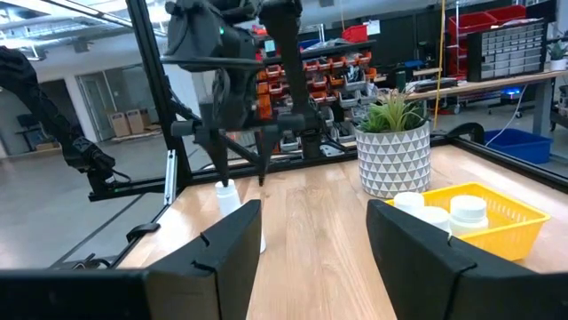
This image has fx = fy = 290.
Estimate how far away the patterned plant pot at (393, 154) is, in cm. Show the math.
True size ≈ 12.6 cm
Edge pixels: (359, 165), (430, 157)
Size in pixels = √((430 − 359)² + (165 − 157)²) = 71 px
Distance = focal length × true size / size in pixels = 290 × 12.6 / 71 = 51.5 cm
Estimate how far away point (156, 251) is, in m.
0.490
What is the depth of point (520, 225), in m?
0.304
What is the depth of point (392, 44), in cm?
405.4
